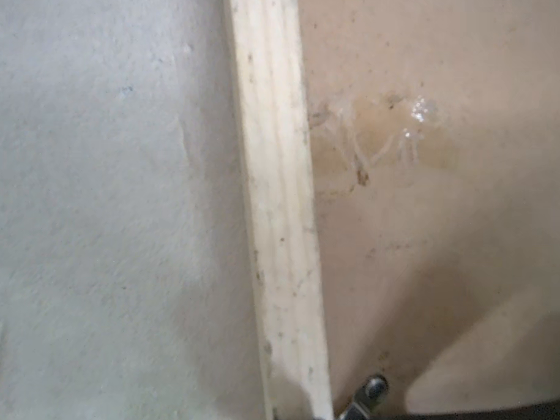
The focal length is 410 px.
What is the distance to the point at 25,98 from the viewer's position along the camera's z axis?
0.098 metres

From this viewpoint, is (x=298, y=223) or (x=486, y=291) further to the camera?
(x=486, y=291)

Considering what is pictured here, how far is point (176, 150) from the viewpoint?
10.4 centimetres

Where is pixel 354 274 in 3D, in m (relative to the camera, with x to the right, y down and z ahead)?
(0.021, 0.017, 0.114)

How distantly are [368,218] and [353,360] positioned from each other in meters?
0.038

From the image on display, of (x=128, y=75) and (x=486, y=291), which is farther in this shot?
(x=486, y=291)

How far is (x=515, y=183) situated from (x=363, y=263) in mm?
52

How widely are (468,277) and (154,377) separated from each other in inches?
3.63

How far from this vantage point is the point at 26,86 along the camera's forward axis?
0.098 m

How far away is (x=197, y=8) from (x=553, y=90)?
104mm

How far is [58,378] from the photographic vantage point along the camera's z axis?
0.105 metres

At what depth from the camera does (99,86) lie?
10.0 centimetres

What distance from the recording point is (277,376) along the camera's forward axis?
97 mm

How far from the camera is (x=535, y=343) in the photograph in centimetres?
12.6

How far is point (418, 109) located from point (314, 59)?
3.2cm

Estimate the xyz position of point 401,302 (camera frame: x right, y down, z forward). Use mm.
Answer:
(35, 25, 118)

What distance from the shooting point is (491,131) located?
0.385ft

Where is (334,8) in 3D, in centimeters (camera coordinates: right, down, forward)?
(1.4, -4.9, 10.7)

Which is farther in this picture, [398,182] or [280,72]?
[398,182]

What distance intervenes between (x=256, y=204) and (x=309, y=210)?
0.013 m

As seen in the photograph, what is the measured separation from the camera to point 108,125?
0.101m
